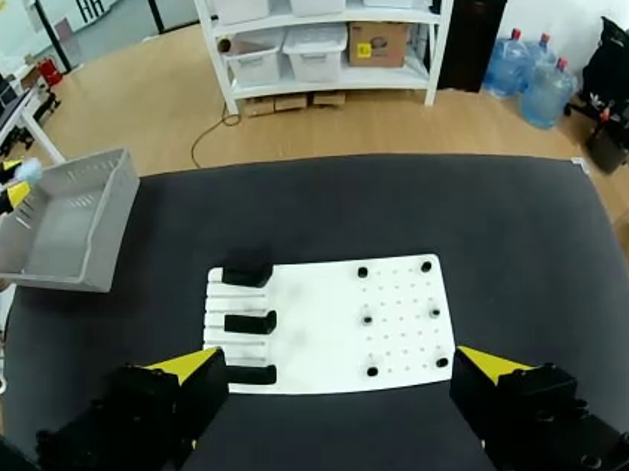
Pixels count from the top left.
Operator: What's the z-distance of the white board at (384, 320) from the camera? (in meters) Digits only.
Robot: 0.347
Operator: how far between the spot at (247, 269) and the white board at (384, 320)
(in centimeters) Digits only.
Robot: 17.0
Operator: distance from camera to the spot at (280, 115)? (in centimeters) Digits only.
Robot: 169.5
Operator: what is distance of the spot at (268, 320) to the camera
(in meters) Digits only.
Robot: 0.328
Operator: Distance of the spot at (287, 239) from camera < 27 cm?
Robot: No.
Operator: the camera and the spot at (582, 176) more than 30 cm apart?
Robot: Yes.
